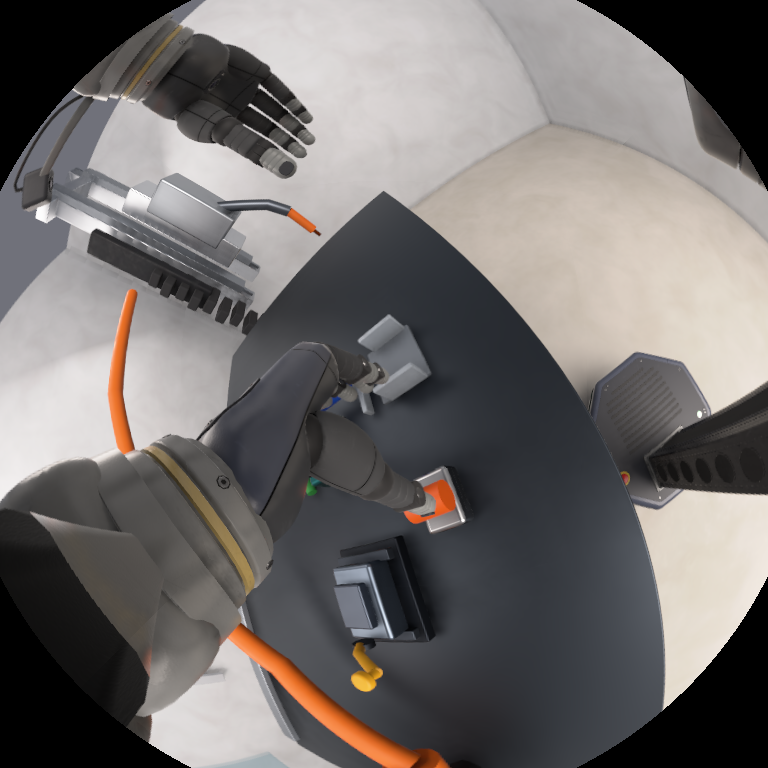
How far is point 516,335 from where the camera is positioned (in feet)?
1.217

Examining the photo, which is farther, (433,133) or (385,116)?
(433,133)

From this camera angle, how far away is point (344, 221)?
79.65 inches

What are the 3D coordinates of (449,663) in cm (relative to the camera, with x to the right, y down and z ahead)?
(10.7, 45.8, 23.4)

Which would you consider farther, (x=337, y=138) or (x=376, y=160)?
(x=376, y=160)

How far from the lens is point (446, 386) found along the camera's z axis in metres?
0.426

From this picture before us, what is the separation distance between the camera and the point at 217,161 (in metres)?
1.186

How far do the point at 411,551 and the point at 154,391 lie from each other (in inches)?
86.06

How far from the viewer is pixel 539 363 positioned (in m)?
0.335

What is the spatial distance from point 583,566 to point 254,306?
9.799ft

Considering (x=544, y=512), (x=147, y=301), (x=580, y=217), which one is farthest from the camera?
(x=147, y=301)

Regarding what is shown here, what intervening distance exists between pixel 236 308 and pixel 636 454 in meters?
1.880

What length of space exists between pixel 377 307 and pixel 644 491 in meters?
0.964

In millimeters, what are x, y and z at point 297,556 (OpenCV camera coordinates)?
(-213, 425, 515)

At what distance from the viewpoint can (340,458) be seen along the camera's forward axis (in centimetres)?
9.8

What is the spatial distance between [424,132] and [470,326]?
7.458ft

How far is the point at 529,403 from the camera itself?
1.081 ft

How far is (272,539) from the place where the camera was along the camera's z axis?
2.66 inches

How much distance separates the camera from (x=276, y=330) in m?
0.966

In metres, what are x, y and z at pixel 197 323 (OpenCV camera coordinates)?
(-1.946, -0.631, 2.165)

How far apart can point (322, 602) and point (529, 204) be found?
2.216 metres

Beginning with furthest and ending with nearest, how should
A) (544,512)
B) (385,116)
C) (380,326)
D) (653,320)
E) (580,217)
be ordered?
1. (385,116)
2. (580,217)
3. (653,320)
4. (380,326)
5. (544,512)

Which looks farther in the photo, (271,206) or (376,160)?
(376,160)
